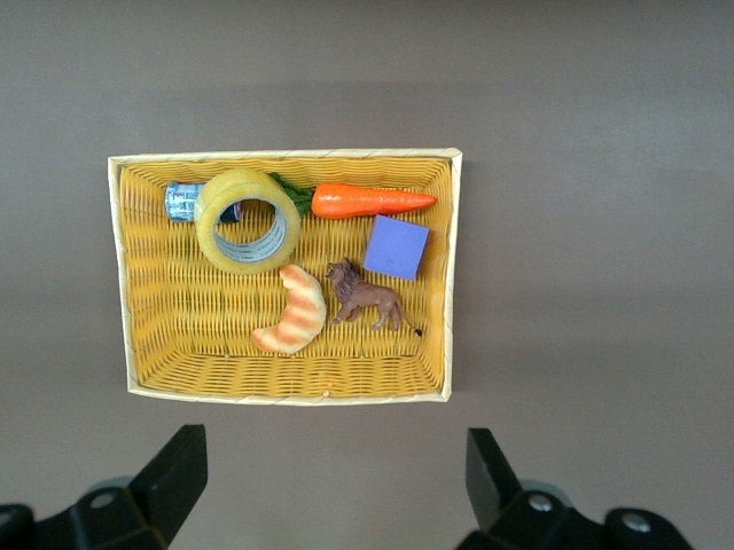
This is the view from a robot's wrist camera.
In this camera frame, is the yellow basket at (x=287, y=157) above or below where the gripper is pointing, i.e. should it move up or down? up
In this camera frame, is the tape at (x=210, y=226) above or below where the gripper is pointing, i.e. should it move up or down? up
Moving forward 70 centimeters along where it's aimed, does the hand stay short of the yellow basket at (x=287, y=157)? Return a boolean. False
